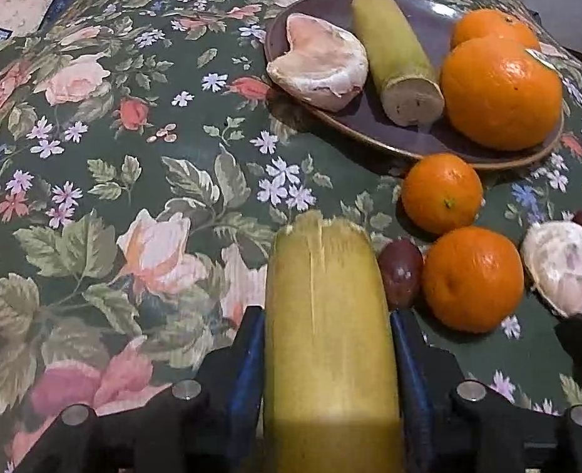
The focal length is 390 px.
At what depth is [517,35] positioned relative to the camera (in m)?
0.182

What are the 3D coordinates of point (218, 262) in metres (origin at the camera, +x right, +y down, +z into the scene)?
(-0.026, 0.009, 0.136)

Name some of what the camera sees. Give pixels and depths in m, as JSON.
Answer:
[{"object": "brown plate", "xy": [412, 137], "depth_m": 0.184}, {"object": "dark floral cloth", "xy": [81, 193], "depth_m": 0.142}]

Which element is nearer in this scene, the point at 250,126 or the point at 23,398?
the point at 23,398

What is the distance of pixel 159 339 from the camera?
0.379ft

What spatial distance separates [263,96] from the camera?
7.27 inches

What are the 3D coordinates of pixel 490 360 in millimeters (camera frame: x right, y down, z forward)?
(70, 45, 120)

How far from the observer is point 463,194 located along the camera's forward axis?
0.138 metres

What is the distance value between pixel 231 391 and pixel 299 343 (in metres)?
0.022

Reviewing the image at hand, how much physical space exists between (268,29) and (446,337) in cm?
20.0

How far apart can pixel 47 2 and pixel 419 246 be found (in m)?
0.889

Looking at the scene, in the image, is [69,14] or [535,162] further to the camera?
[69,14]

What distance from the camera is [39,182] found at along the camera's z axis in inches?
5.39

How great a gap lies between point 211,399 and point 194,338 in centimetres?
4.1

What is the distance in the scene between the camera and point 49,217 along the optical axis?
128 millimetres

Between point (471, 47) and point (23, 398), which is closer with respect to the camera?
point (23, 398)

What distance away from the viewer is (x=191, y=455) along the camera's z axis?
0.213 ft

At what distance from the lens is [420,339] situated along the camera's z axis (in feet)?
0.317
